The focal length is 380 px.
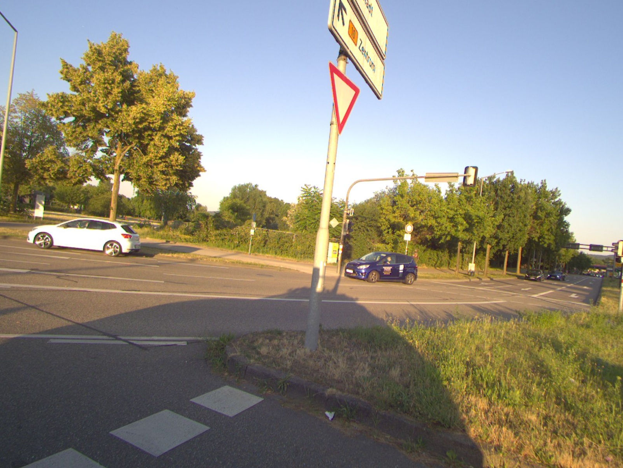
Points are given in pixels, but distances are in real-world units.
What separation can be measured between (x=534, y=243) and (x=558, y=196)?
794cm

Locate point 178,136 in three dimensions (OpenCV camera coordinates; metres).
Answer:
(-6.57, -4.65, 19.70)

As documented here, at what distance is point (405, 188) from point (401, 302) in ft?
70.8

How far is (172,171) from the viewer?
2218 cm

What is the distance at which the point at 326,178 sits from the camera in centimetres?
483

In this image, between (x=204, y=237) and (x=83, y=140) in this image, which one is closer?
(x=83, y=140)

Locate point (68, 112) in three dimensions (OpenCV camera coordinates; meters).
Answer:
(-11.64, -5.60, 19.41)

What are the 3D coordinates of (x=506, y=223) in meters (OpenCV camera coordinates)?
(20.16, -1.06, 38.54)

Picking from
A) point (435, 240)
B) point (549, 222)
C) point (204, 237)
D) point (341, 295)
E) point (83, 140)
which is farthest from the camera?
point (549, 222)

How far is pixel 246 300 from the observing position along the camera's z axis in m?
9.28

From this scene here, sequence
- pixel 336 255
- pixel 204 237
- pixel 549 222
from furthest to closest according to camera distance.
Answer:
pixel 549 222 → pixel 204 237 → pixel 336 255

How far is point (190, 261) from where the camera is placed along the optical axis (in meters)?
18.9

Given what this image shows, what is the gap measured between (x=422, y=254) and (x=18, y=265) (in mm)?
34893

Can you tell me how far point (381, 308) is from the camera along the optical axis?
409 inches

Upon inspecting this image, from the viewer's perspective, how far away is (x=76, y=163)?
20.3 m

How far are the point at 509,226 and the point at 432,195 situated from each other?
1305 centimetres

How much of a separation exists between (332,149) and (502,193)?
39272mm

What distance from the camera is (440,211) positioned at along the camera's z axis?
32.4 m

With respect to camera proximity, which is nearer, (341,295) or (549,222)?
(341,295)

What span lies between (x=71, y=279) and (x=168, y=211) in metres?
41.5

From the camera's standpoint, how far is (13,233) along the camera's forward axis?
21037mm

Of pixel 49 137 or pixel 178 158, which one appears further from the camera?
pixel 49 137

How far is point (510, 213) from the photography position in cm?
3862
